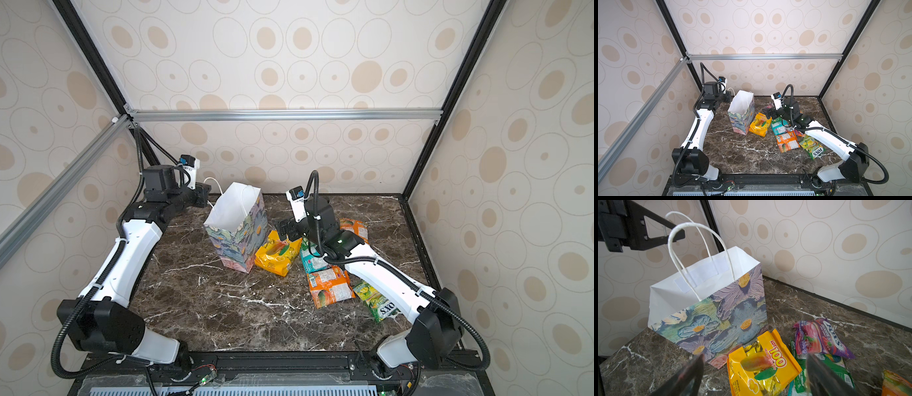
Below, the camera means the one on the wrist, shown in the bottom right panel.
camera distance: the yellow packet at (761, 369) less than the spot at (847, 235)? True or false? True
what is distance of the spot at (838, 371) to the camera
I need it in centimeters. Roughly 28.5 cm.
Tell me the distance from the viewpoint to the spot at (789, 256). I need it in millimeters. Estimated at 493 mm.
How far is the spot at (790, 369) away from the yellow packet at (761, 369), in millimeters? It comes to 76 mm.
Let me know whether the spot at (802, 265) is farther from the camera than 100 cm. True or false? False
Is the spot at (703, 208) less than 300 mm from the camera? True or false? False
